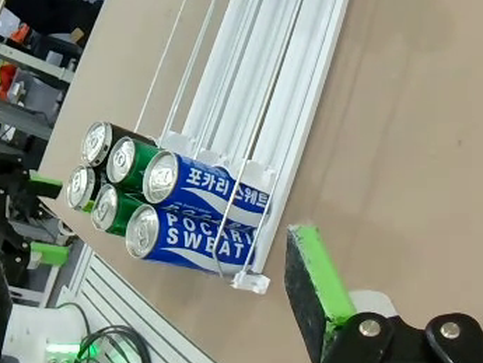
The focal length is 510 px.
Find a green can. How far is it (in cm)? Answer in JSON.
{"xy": [132, 156], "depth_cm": 52.8}
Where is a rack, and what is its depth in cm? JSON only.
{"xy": [247, 97], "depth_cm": 62.3}
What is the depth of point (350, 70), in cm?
51.9
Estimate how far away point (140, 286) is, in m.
0.68
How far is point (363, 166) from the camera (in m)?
0.47
